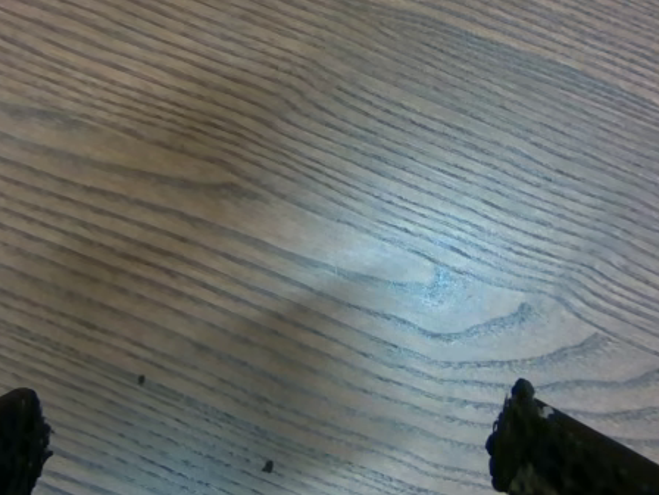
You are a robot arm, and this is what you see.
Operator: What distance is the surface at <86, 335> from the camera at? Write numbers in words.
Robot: seventeen centimetres
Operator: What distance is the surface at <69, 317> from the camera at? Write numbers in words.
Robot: seventeen centimetres
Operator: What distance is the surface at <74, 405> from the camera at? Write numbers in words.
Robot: seventeen centimetres
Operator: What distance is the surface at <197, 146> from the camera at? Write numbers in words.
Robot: eighteen centimetres
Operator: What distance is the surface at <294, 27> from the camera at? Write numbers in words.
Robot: eighteen centimetres
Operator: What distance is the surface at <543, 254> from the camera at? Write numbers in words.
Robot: nineteen centimetres
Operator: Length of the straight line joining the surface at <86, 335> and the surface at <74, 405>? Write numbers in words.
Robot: three centimetres
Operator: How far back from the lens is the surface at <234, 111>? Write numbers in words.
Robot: eighteen centimetres
